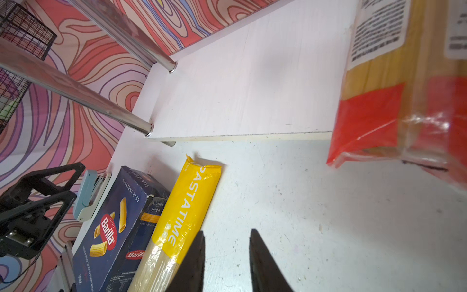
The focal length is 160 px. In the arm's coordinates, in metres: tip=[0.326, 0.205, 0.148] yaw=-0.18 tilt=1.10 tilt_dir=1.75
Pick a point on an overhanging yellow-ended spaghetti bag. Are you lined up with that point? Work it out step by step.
Overhanging yellow-ended spaghetti bag: at (182, 217)
Going straight down, the gripper lands at: (288, 241)
Offset right in the picture ~ -0.154 m
Offset up in the picture ~ 0.035 m
Picture right, in the arm's axes = (cos(yaw), sin(yaw)) = (cos(-0.18), sin(-0.18)) = (0.984, -0.179)
Picture up, in the arm's axes = (-sin(yaw), cos(yaw)) = (0.179, 0.984)
Move = offset right * picture right + offset up * picture up = -0.154 * (0.984, -0.179) + 0.035 * (0.179, 0.984) = (-0.145, 0.062) m
New position = tip + move = (0.326, 0.205) + (-0.145, 0.062) = (0.181, 0.267) m
Length of the move = sqrt((-0.145)**2 + 0.062**2) = 0.158 m
Lined up (within 0.02 m)? 0.158 >= 0.02, so no
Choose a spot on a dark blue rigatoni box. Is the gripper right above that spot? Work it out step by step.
Dark blue rigatoni box: at (107, 257)
Going straight down, the gripper lands at: (288, 241)
Offset right in the picture ~ -0.279 m
Offset up in the picture ~ -0.017 m
Picture right, in the arm's axes = (cos(yaw), sin(yaw)) = (cos(-0.18), sin(-0.18)) = (0.984, -0.179)
Picture up, in the arm's axes = (-sin(yaw), cos(yaw)) = (0.179, 0.984)
Move = offset right * picture right + offset up * picture up = -0.279 * (0.984, -0.179) + (-0.017) * (0.179, 0.984) = (-0.278, 0.033) m
New position = tip + move = (0.326, 0.205) + (-0.278, 0.033) = (0.048, 0.238) m
Length of the move = sqrt((-0.278)**2 + 0.033**2) = 0.280 m
Lined up (within 0.02 m)? 0.280 >= 0.02, so no
